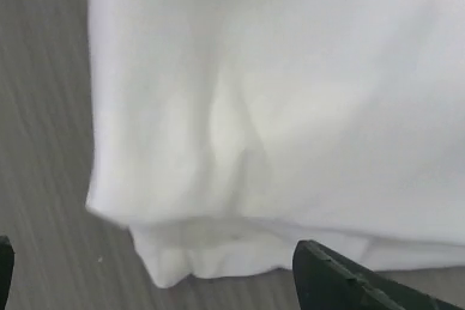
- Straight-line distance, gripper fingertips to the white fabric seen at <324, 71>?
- Approximately 12 centimeters
